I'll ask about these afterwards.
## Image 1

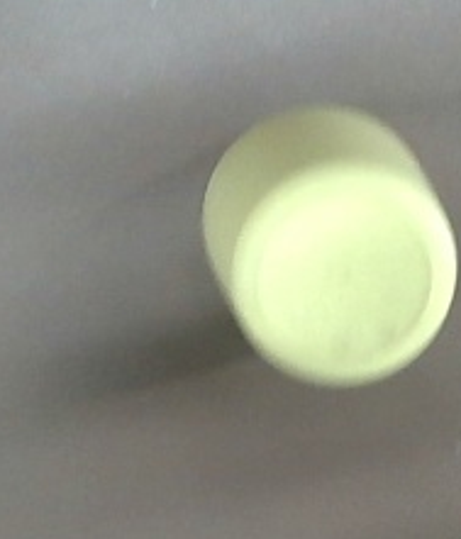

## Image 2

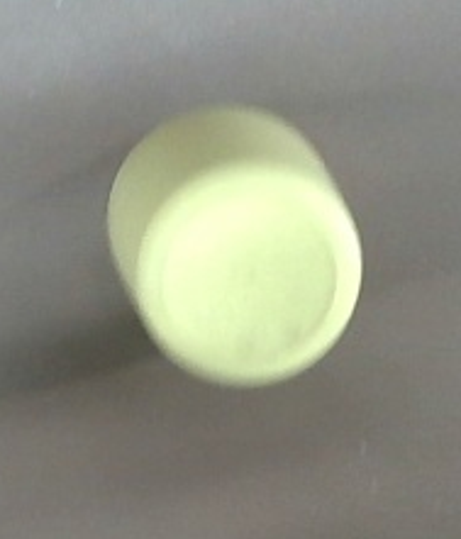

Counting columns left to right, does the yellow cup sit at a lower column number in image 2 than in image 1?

Yes.

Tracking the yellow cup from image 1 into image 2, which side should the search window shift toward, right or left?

Left.

